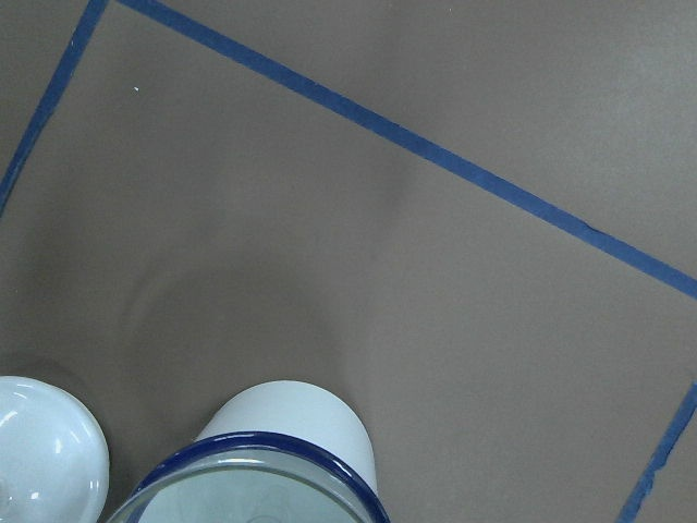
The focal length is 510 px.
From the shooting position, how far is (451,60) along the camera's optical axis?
27.7 cm

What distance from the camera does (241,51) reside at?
276 millimetres

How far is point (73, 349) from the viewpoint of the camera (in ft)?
0.93

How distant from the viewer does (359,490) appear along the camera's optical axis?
0.19m

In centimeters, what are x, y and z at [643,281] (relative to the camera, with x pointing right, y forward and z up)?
(16.4, 28.2, -1.0)

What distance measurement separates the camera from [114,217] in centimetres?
28.0

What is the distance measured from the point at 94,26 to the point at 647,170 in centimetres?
31.4

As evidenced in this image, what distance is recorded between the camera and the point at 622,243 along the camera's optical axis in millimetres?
281

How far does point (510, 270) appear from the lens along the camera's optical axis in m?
0.28

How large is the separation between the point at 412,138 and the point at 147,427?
21.9 cm

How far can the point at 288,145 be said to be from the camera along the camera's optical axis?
0.913 feet

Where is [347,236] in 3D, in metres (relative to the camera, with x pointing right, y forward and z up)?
(-0.001, 0.280, 0.015)

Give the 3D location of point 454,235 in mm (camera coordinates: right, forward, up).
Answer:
(58, 281, 16)

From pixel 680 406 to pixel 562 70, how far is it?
0.20 meters

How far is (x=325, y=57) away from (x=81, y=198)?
155 millimetres

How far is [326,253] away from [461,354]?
9.4 cm

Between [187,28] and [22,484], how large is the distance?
268mm

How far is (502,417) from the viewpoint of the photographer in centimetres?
28.6
